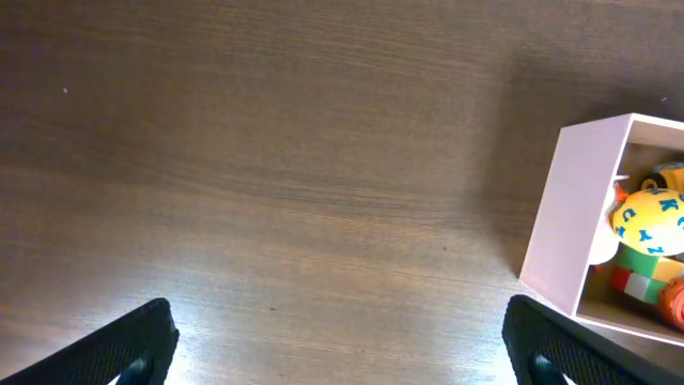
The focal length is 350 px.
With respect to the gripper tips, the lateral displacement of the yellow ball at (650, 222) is 0.28 meters right.
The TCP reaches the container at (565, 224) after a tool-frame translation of 0.22 meters right, 0.11 meters down and 0.22 meters forward.
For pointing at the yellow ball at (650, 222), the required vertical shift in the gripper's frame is down.
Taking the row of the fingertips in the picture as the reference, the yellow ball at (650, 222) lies above it.
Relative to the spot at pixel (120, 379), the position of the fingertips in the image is higher.
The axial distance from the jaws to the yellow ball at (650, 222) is 0.20 meters.
